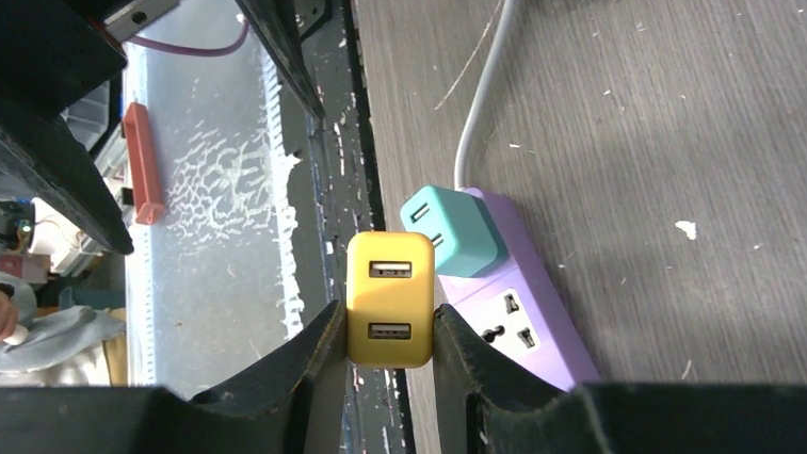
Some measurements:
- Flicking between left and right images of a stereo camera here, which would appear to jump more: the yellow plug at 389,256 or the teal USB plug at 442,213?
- The yellow plug
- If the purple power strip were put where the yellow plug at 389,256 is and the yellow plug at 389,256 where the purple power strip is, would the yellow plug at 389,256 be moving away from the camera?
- Yes
